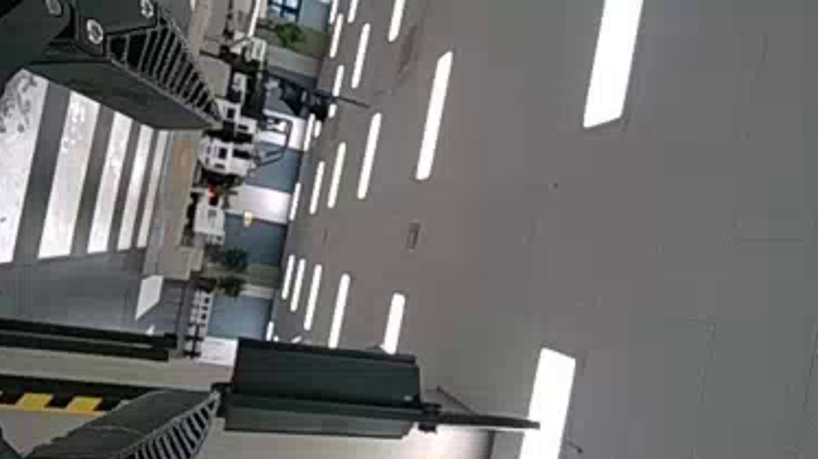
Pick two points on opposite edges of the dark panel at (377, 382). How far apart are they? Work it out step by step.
True span ≈ 32.2 cm
Edge pixels: (374, 436), (379, 351)
Span in the image = √((379 - 374)² + (436 - 351)²) = 85 px
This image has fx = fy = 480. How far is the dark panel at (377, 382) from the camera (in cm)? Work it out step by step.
Distance from the camera = focal length · true span / span in the image = 480 · 32.2 / 85 = 181.8 cm
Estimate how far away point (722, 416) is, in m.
1.554
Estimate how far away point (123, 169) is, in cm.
402.3
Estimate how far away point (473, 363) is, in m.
3.078
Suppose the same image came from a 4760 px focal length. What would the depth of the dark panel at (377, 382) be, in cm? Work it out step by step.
Distance from the camera = focal length · true span / span in the image = 4760 · 32.2 / 85 = 1803.2 cm
